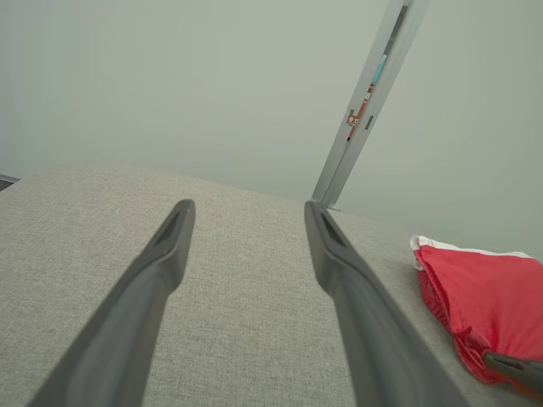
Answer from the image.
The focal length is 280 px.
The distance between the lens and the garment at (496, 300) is 31 centimeters.
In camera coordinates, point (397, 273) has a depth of 36 centimeters.
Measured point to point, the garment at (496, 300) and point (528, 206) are 72 centimeters apart.
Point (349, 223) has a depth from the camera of 46 centimeters.
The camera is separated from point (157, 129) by 69 centimeters.
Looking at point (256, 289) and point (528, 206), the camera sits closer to point (256, 289).
